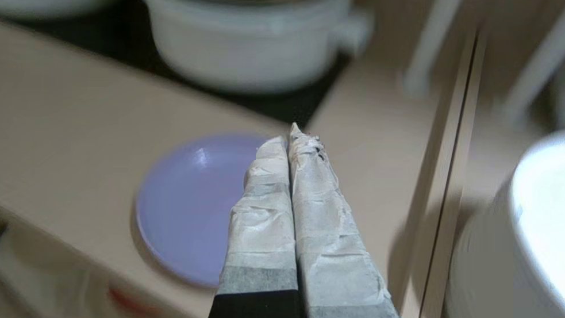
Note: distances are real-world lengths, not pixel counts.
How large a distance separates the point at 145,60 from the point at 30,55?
180 millimetres

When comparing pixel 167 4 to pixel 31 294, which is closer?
pixel 167 4

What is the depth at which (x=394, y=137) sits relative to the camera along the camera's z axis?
1.598 ft

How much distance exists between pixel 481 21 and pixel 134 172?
0.651m

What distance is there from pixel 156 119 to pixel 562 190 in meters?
0.421

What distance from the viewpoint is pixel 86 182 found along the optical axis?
39.7 cm

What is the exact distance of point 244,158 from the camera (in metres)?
0.439

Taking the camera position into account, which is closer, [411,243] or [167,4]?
[411,243]

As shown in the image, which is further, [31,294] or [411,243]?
[31,294]

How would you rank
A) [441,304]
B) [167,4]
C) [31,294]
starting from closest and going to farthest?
1. [441,304]
2. [167,4]
3. [31,294]

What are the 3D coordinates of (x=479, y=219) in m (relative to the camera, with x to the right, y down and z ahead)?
(0.159, 0.050, 0.309)

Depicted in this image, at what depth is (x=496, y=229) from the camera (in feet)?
0.912

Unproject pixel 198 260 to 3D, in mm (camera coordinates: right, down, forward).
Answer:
(-80, 96, 344)

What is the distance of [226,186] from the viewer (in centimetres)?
41.0

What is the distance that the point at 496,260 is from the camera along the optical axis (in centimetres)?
27.1

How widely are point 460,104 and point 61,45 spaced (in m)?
0.602

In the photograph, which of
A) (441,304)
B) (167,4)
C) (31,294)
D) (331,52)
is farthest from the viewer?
(31,294)

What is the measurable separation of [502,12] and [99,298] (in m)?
0.937

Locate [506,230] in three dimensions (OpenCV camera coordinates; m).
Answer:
(0.156, 0.050, 0.266)

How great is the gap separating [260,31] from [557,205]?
1.193 feet

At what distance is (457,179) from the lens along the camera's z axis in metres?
0.421

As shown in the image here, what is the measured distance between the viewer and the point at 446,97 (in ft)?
1.739

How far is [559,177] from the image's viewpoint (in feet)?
0.965
